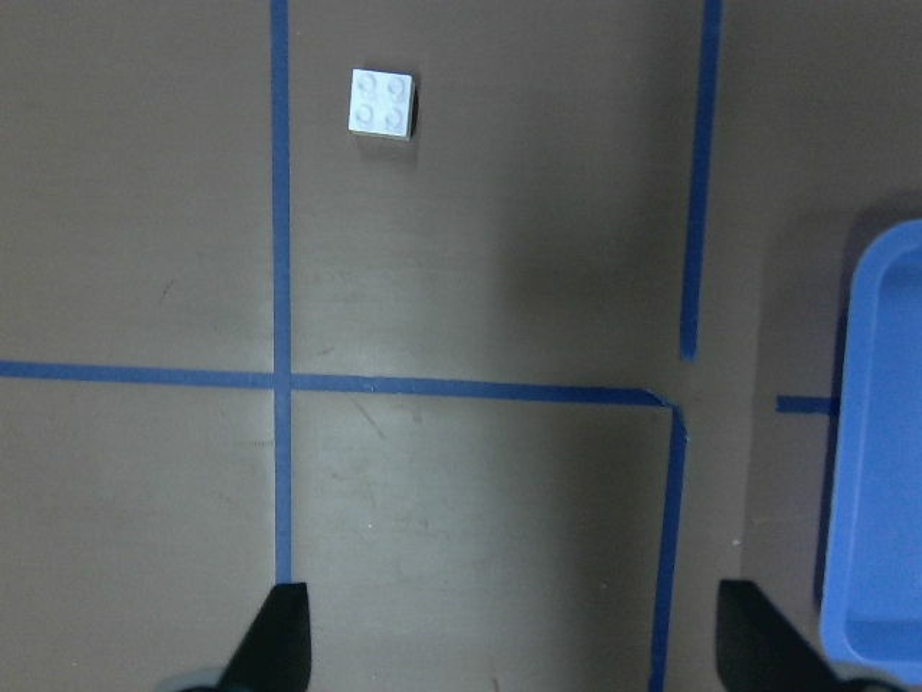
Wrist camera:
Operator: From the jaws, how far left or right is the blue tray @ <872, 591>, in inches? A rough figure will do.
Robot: right by 9 in
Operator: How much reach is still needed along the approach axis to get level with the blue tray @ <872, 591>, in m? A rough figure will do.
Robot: 0.24 m
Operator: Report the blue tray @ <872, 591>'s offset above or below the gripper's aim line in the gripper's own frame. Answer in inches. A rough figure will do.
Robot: down by 5 in
